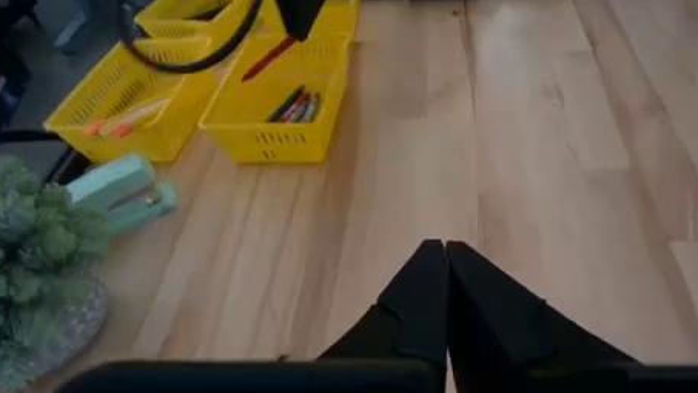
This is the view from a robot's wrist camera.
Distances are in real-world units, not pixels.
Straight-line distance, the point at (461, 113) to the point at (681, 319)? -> 27.0 cm
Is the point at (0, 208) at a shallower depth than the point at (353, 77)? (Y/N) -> Y
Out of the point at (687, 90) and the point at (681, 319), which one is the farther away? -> The point at (687, 90)
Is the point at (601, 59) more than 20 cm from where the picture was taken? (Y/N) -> Y
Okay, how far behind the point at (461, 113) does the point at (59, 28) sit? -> 220.0 cm
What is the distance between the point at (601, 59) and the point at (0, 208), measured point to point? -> 53.9 cm
